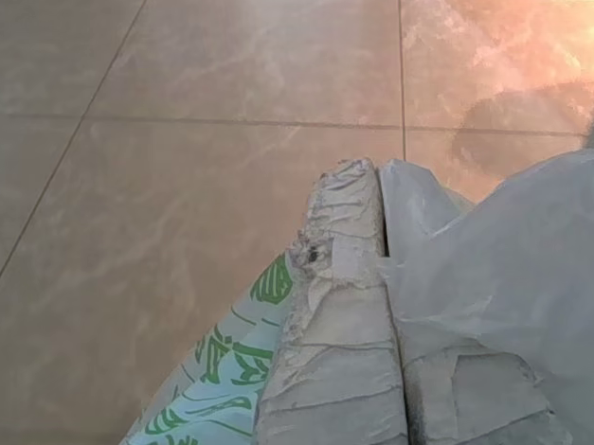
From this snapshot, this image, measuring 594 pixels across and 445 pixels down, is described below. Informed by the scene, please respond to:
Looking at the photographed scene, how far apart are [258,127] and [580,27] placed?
79.6 centimetres

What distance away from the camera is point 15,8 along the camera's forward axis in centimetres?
149.2

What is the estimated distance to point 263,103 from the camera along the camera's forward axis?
1.209 m

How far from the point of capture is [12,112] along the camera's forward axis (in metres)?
1.218

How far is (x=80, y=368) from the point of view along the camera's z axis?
0.835m

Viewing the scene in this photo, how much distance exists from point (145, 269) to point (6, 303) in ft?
0.662

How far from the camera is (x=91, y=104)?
1.229 meters

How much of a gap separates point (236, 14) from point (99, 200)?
62.8 cm

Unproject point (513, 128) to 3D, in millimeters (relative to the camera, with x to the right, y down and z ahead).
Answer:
(408, -178, 1134)

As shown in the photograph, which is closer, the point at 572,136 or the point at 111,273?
the point at 111,273

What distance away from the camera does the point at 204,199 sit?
103.9 centimetres

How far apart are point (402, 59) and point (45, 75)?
2.464 feet

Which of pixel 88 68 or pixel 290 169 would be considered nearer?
pixel 290 169

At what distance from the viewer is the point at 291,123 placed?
3.820 ft

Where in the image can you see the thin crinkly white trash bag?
[531, 269]

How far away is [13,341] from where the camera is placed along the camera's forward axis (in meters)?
0.868

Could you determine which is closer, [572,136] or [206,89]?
[572,136]

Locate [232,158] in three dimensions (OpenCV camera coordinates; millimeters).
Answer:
(-115, -115, 1104)
